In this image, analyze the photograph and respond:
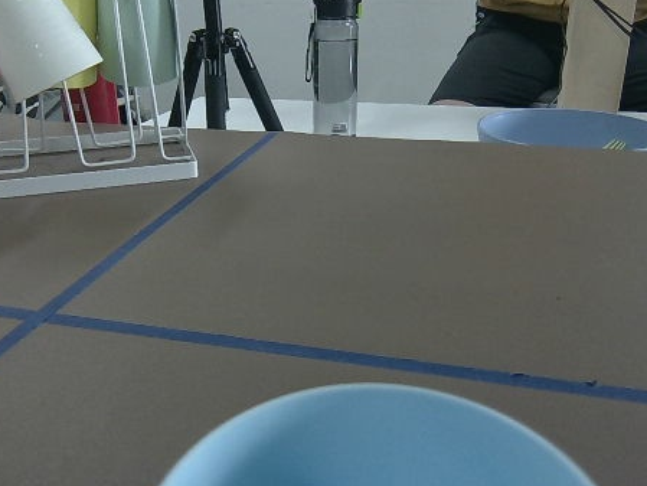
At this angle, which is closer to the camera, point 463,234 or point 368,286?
point 368,286

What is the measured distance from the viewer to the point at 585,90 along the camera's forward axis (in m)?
1.162

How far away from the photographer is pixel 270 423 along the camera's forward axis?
18.1 centimetres

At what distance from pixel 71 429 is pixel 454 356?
0.552ft

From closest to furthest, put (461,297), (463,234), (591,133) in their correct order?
(461,297) < (463,234) < (591,133)

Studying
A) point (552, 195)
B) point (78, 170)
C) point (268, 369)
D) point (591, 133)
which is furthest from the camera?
point (591, 133)

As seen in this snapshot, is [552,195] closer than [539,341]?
No

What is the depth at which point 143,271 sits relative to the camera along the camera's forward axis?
395 millimetres

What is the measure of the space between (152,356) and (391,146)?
15.48 inches

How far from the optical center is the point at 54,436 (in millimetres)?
258

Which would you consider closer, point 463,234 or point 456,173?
point 463,234

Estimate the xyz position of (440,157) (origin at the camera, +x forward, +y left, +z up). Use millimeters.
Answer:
(608, -105, 77)

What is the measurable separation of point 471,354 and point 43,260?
263mm

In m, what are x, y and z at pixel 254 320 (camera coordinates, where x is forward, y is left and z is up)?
(0.340, 0.035, -0.040)

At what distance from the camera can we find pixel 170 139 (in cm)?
64.9

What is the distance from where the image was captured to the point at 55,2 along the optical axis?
49.6 cm

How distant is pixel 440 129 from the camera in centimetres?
113.2

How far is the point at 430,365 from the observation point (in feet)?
0.995

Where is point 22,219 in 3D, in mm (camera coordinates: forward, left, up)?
(474, 216, 17)

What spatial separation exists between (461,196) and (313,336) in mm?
232

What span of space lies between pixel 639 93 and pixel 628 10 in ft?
1.217

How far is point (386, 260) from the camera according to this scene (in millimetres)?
406

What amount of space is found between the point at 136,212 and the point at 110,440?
25.5 cm
